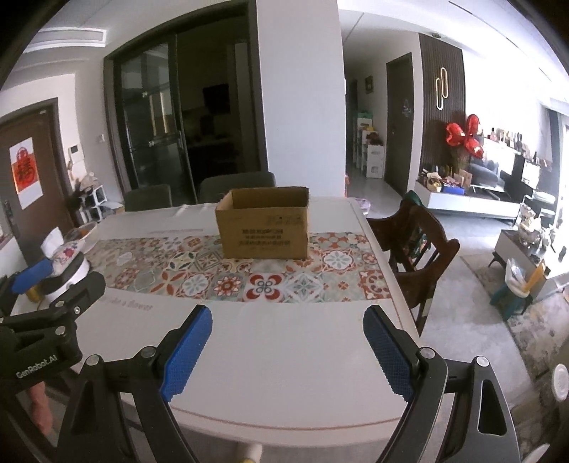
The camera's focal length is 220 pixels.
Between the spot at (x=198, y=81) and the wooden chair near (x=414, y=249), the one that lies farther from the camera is the spot at (x=198, y=81).
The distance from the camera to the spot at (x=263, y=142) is 1.49 meters.
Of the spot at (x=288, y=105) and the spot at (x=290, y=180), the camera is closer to the spot at (x=288, y=105).
